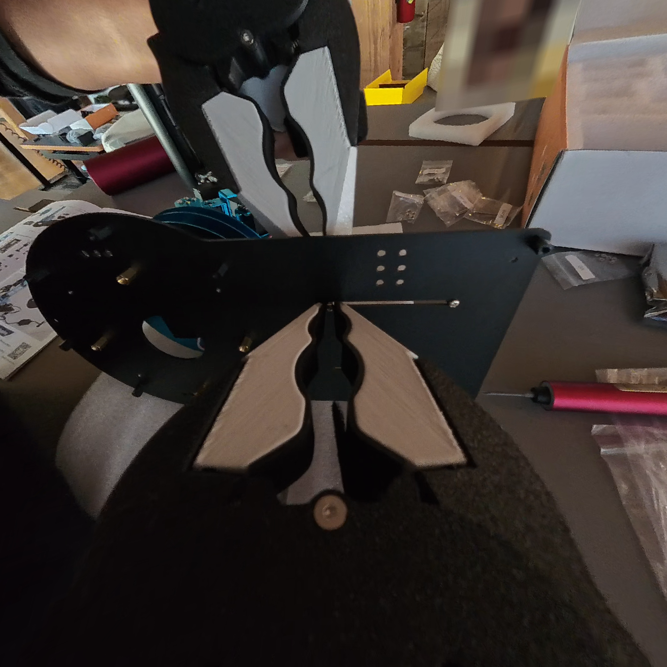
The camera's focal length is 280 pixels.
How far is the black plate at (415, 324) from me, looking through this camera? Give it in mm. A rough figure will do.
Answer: 160 mm
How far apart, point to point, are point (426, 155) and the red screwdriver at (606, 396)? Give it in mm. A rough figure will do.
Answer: 397 mm
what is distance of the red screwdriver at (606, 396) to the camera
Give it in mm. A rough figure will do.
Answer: 177 mm
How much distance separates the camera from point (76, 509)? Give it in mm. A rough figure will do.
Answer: 206 mm
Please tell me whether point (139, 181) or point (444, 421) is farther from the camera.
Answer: point (139, 181)
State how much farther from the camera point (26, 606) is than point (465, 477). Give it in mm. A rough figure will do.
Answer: 111 mm
